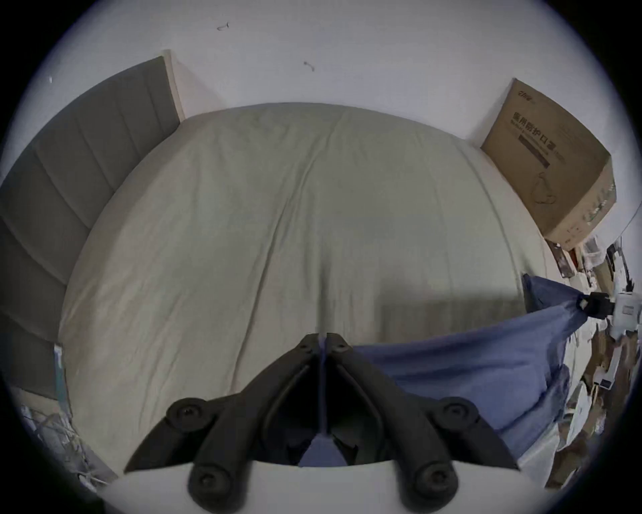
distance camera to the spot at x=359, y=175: 34.8 centimeters
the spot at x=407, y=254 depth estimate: 26.4 centimeters
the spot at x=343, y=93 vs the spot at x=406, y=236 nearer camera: The spot at x=406, y=236
